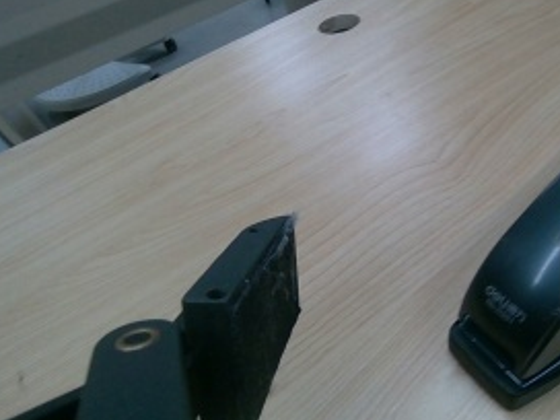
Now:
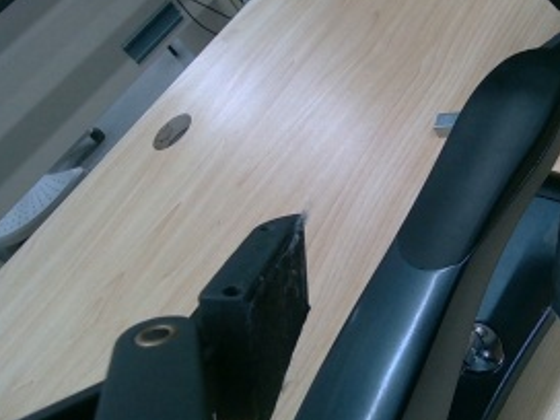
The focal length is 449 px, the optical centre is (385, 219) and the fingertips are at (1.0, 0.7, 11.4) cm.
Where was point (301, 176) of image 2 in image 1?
[475, 81]
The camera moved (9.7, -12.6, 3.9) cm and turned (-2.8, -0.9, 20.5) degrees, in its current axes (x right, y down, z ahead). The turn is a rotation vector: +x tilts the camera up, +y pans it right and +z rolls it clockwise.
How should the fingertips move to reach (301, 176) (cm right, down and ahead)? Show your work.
Same point in image 1: (475, 81)
Lens distortion: small
With the camera's turn undone = (475, 81) rotated by (2.8, 0.9, -20.5) degrees = (425, 32)
Shift in y = 32 - 176 = -144 px
Pixels from centre = 32 - 219 = -187 px
Depth = (focal length * move down - pixels from centre * move ahead) / shift = (449 * (-12.6) - (-187) * 3.9) / (-144) = (-5657.4 - (-729.3)) / (-144) = -4928.1 / (-144) = 34.2 cm
Right of the camera = (x - centre x) * depth / focal length = (301 - 385) * 34.2 / 449 = -6.4 cm
Down from the camera = (y - centre y) * depth / focal length = (176 - 219) * 34.2 / 449 = -3.3 cm
Offset = (right, down, depth) - fingertips = (-6.4, -3.3, 34.2) - (1.0, 0.7, 11.4) = (-7.4, -4.0, 22.8) cm
Would closing now pinch that exact spot? no
